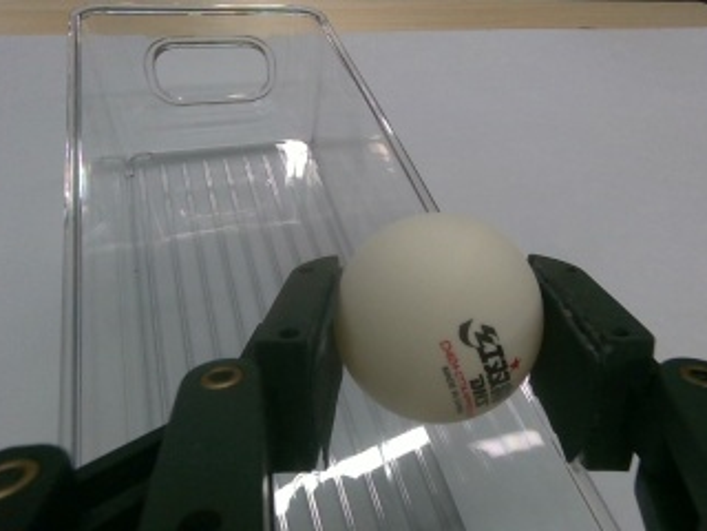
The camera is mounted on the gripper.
The straight-line distance between the surface at [317, 98] and the surface at [36, 175] is 138 millimetres.
The surface at [529, 164] has a depth from the camera of 287 millimetres.
With the surface at [32, 38] set to zero depth, the surface at [657, 32] sits at 135 millimetres.
The scene depth at the surface at [36, 175] is 236 millimetres.
The nearer to the camera, of the surface at [317, 98] and the surface at [29, 339], is the surface at [29, 339].
From the lens, the surface at [469, 242] is about 69 millimetres away.
A straight line from the surface at [29, 339] to the surface at [469, 242] would be 185 millimetres long.
Measured point to point, the surface at [529, 164] and the surface at [32, 38] are 308 millimetres apart.
